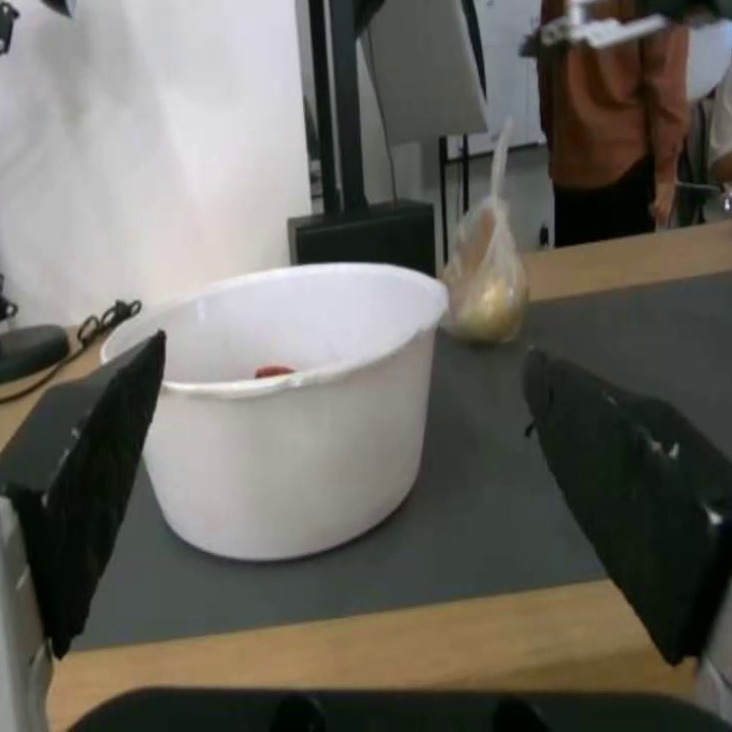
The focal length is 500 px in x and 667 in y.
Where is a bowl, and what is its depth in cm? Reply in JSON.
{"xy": [278, 466], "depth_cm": 25.7}
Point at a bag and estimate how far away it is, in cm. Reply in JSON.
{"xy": [484, 276], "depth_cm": 47.8}
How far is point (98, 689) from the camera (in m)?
0.24
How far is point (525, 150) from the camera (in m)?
2.77
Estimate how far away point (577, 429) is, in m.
0.11
